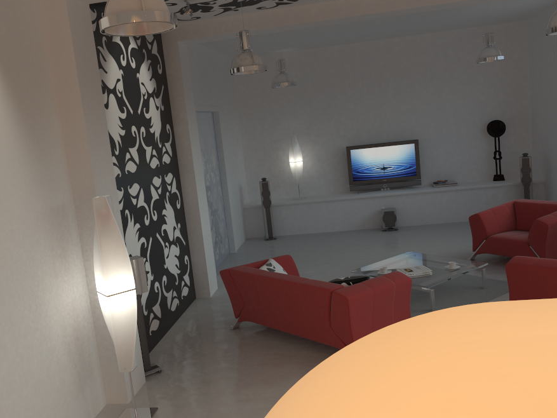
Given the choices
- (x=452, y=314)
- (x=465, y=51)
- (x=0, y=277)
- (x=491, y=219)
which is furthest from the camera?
(x=465, y=51)

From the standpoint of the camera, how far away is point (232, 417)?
4.29 m

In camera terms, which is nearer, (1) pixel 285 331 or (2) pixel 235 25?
(1) pixel 285 331

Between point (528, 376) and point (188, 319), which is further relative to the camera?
point (188, 319)

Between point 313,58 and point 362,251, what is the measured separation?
4.12 meters

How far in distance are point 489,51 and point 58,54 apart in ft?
20.1

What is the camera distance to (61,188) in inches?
169

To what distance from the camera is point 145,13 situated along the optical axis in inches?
102

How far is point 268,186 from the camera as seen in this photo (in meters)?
10.5

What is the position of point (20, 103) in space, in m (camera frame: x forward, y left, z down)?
(3.85, 1.78, -0.73)

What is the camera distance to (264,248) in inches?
395

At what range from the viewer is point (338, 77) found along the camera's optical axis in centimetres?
1093

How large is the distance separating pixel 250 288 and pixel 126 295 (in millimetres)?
1674

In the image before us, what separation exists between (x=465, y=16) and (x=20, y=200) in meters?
7.65

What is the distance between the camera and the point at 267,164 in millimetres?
11385

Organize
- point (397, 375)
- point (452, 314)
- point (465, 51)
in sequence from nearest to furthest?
point (397, 375)
point (452, 314)
point (465, 51)

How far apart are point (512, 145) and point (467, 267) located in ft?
16.7

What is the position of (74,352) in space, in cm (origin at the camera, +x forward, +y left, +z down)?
(428, 156, 110)

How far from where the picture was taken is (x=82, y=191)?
443cm

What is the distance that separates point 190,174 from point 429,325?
20.3 feet

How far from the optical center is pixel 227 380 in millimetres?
4927

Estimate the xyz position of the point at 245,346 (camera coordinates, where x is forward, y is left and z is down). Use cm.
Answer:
(565, 33, 138)

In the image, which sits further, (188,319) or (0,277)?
(188,319)
